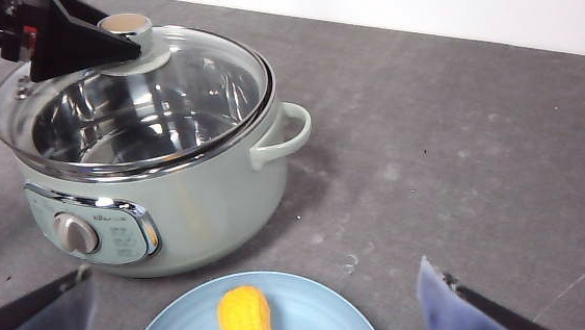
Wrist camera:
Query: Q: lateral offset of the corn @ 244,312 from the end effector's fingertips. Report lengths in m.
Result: For the corn @ 244,312: 0.012 m to the left.
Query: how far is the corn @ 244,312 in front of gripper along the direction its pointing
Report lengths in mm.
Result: It's 185 mm.
